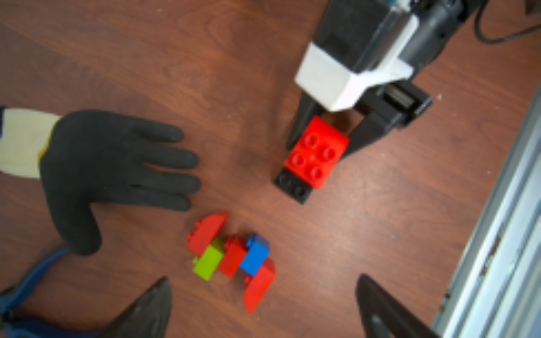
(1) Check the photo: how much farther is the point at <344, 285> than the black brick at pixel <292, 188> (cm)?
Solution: 5.4
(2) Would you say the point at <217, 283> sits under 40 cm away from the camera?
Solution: yes
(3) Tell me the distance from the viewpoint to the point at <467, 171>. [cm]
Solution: 23.7
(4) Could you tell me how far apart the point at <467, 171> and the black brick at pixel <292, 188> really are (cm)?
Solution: 23.4
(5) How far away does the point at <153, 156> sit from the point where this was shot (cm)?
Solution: 22.2
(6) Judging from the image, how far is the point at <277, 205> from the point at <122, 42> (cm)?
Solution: 28.2
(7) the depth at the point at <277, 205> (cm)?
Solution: 23.8
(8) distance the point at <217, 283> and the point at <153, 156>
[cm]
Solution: 16.4
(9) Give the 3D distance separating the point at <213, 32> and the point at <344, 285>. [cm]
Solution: 34.4
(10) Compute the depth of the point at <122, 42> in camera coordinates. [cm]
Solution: 24.6
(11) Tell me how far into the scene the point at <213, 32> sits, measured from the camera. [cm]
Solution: 24.5
